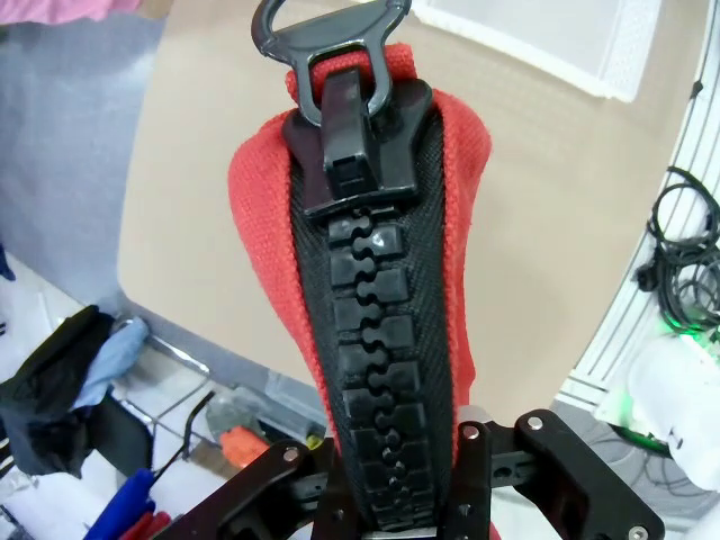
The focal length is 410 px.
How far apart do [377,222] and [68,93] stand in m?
2.128

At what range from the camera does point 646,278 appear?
47.9 cm

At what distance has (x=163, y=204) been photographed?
46.5 centimetres

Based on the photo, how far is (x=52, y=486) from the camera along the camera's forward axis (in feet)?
9.210

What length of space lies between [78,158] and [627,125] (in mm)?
2028

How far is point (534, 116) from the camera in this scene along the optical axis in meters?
0.357

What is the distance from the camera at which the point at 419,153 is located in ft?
0.255

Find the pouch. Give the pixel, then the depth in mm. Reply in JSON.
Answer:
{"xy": [259, 225], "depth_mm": 84}

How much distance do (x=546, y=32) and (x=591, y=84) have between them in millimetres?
73

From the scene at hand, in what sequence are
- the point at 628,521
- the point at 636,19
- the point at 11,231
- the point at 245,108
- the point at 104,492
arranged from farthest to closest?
the point at 104,492 > the point at 11,231 > the point at 245,108 > the point at 636,19 > the point at 628,521

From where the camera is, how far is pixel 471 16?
333 millimetres

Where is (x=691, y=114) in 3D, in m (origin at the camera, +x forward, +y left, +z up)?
(0.412, -0.473, 0.233)

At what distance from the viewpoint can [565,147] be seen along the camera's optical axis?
36.0cm

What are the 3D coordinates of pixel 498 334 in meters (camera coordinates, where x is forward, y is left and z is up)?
(0.433, -0.153, -0.065)

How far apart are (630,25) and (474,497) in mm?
420

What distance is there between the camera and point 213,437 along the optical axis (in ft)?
5.489

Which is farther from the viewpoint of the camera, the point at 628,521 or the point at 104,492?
the point at 104,492

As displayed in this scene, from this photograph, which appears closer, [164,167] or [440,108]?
[440,108]
